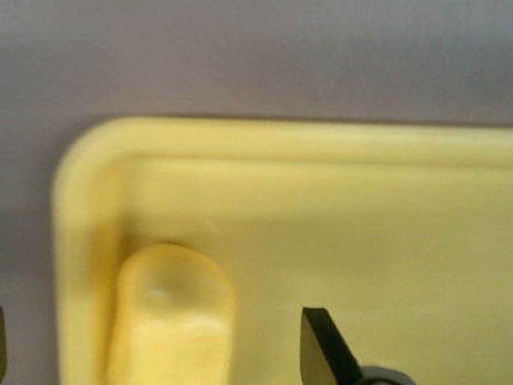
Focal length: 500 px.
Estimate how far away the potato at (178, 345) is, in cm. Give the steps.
Real size ≈ 5.8 cm
Edges: (111, 337), (231, 352)
Size in the image = √((231 − 111)² + (352 − 337)²) = 121 px
Distance from the camera = focal length × real size ÷ size in the image = 500 × 5.8 ÷ 121 = 24.0 cm
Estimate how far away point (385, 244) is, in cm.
24.8
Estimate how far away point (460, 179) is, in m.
0.24
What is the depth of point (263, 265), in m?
0.25
